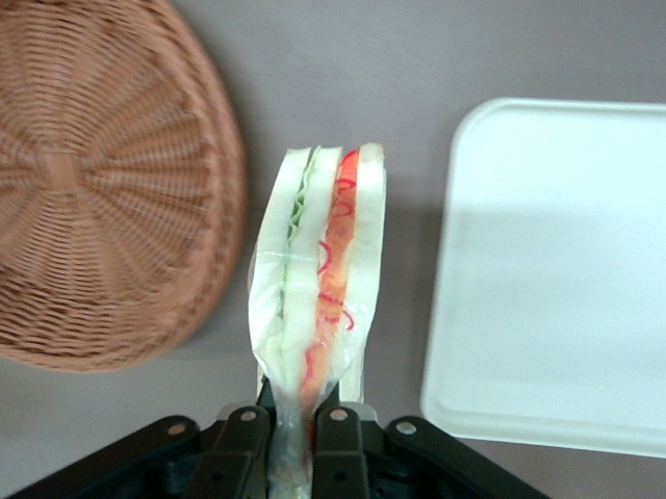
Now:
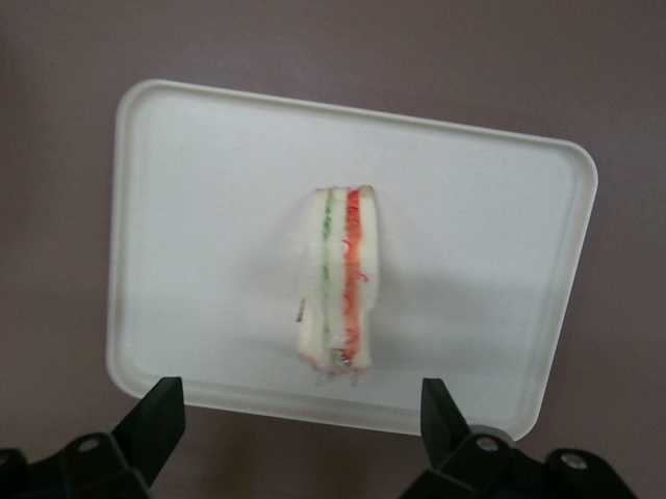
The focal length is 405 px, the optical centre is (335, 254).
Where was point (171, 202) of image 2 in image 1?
[501, 233]
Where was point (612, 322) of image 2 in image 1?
out of view
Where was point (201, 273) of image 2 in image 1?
[528, 307]
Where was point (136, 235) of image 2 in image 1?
[459, 271]
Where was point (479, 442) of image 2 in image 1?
on the gripper
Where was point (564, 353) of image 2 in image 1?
out of view
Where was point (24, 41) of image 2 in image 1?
[345, 70]
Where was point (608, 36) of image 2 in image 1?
out of view
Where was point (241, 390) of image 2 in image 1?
[560, 421]
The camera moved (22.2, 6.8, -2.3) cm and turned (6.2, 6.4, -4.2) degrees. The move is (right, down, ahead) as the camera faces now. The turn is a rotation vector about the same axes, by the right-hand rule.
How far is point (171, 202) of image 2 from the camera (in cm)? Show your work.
Same point in image 1: (501, 233)
Lens distortion: small
With the camera's turn undone = (501, 233) rotated by (-6.2, -6.4, 4.2) degrees = (450, 287)
Shift in x = 450 - 171 = 279 px
Pixels from centre = 450 - 335 = 115 px
Depth = (focal length * move right - pixels from centre * move ahead) / shift = (405 * 22.2 - 115 * (-2.3)) / 279 = (8991 - (-264.5)) / 279 = 9255.5 / 279 = 33.2 cm
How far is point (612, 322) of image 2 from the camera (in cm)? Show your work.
Same point in image 1: out of view, so can't triangulate
Depth ~ 34.6 cm
